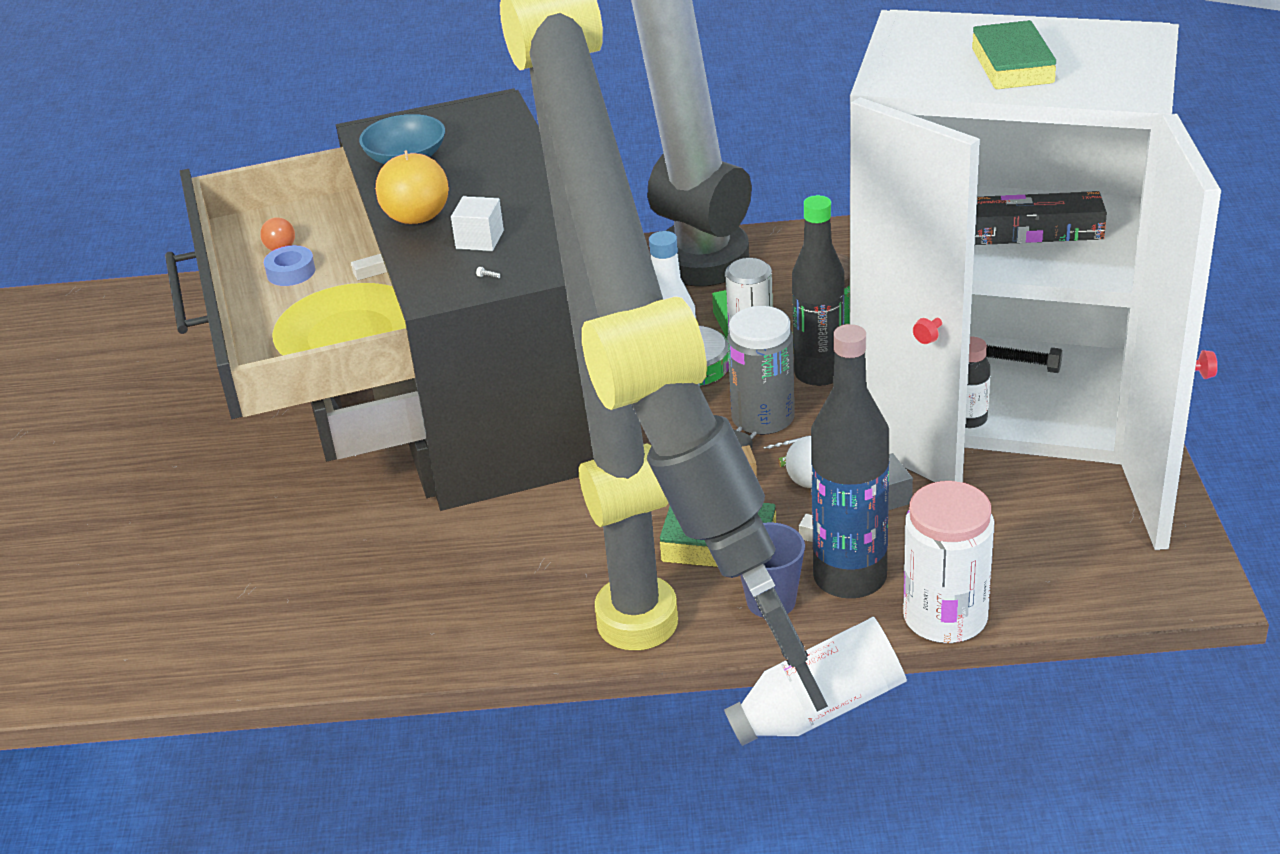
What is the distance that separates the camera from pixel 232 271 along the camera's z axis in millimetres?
2066

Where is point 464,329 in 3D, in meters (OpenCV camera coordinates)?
(-0.181, -0.100, 1.842)

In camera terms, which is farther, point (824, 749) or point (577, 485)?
point (824, 749)

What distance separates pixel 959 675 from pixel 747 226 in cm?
93.6

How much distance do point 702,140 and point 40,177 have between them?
111.30 inches

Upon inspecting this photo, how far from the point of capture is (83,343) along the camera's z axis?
2.286 m

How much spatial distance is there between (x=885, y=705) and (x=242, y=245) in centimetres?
133.6

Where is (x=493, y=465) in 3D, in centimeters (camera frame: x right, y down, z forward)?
(-16.0, 4.2, 195.5)

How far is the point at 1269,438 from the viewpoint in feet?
10.974

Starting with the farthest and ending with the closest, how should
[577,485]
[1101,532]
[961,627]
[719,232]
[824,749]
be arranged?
[824,749] → [719,232] → [577,485] → [1101,532] → [961,627]

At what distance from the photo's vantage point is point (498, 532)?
1.935 meters

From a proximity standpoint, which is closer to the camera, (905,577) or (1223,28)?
(905,577)

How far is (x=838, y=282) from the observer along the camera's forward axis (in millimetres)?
2025

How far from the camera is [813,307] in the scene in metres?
2.036

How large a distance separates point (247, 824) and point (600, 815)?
55.1cm

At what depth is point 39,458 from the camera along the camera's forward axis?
2.099 m

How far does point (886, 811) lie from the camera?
2712 millimetres
